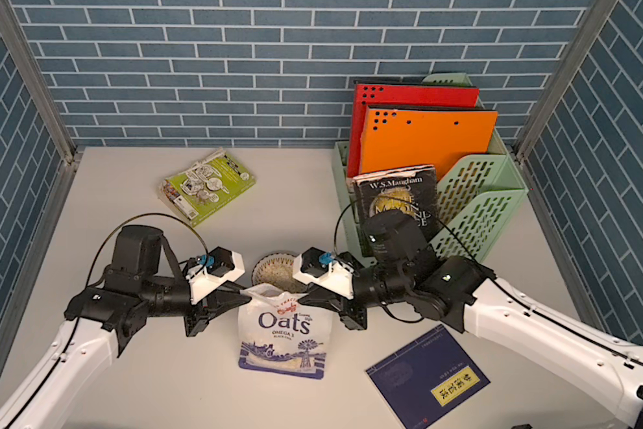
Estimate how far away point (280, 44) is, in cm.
103.5
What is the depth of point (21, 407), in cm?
45.6
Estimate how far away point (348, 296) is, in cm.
67.8
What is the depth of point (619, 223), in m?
0.931
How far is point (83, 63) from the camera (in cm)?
107.0
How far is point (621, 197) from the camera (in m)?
0.926
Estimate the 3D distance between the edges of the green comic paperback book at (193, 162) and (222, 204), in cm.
13.2
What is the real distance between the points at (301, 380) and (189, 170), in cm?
54.1
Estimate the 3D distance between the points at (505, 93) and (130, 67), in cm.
87.7
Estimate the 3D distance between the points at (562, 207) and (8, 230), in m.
1.241
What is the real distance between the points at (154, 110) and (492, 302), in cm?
90.2
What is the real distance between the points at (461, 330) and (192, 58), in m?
0.786
